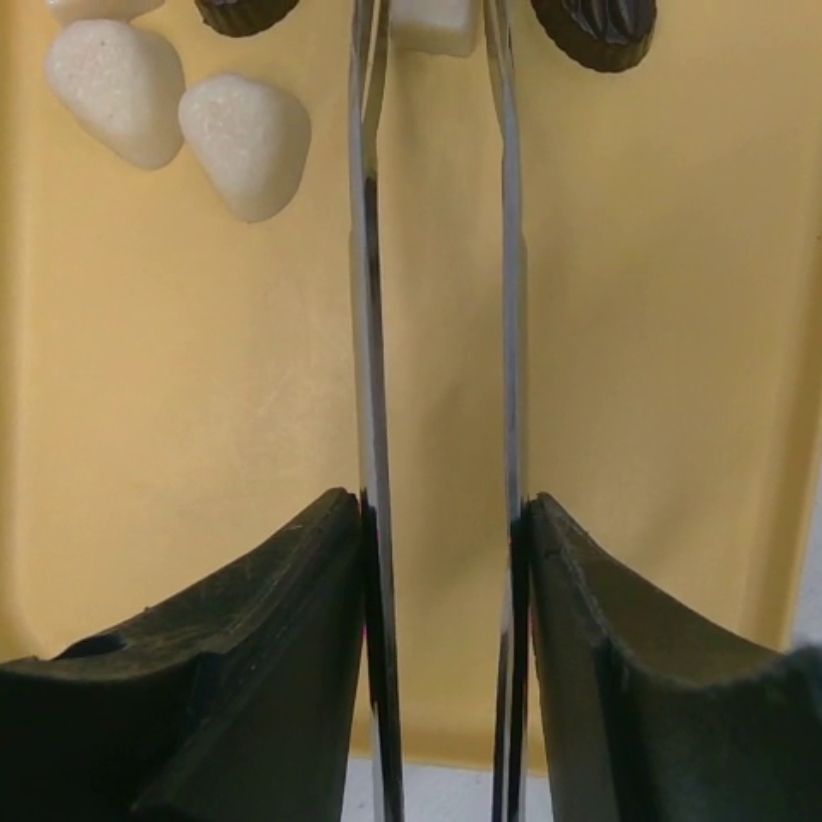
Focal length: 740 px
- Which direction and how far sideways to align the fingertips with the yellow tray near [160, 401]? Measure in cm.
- Left by 7.8 centimetres
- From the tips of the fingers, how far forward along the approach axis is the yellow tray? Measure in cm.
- About 4.8 centimetres
